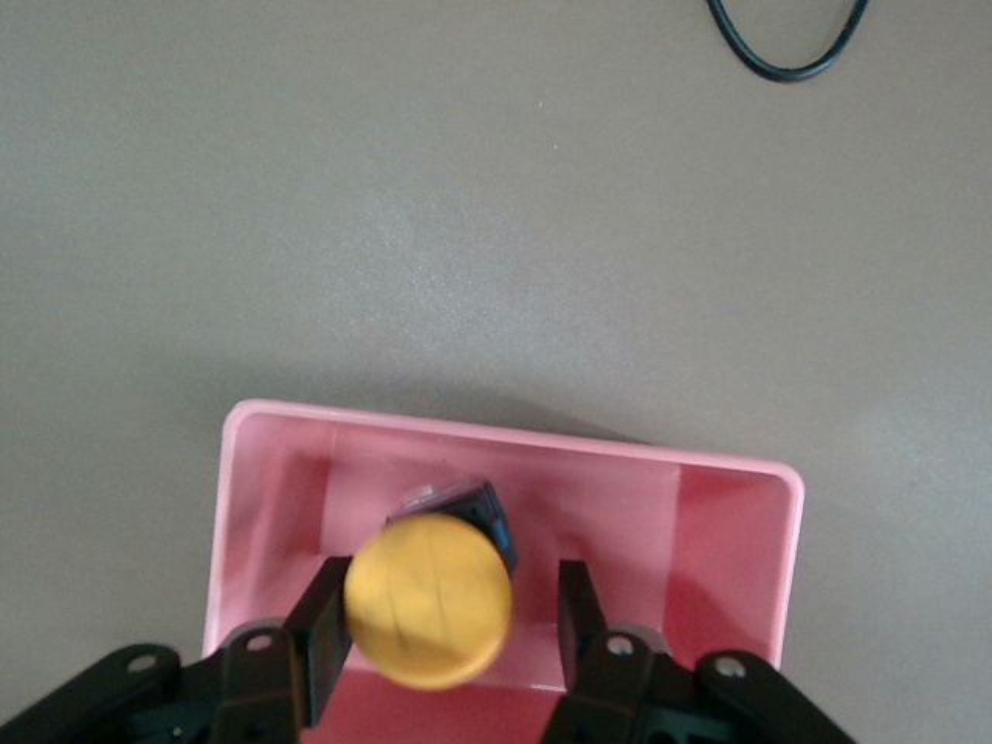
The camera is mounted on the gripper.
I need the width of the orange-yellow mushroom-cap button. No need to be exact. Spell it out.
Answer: Four centimetres.
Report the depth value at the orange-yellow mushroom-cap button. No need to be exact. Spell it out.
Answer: Thirteen centimetres.
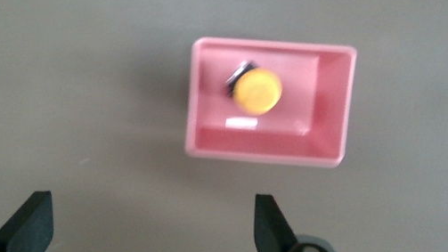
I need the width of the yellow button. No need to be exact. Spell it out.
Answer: Four centimetres.
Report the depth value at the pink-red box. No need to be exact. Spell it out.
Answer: Thirty-four centimetres.
